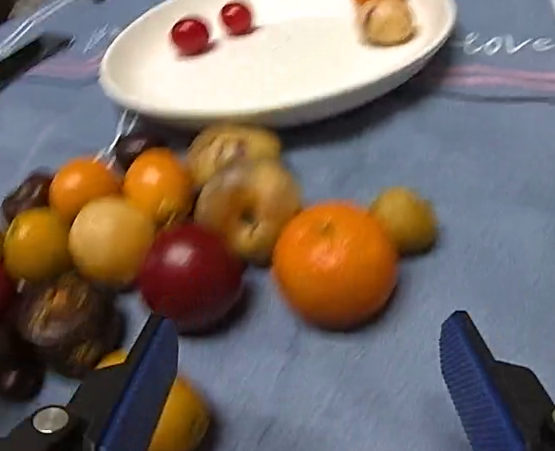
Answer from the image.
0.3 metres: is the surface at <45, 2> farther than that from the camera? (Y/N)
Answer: Y
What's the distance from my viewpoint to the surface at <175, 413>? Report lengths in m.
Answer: 0.140 metres
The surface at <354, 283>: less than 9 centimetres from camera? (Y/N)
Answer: N
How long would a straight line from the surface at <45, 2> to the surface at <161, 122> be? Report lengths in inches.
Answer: 19.5 inches
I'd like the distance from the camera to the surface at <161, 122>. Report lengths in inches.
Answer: 10.8 inches
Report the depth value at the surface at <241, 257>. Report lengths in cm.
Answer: 20.5 centimetres
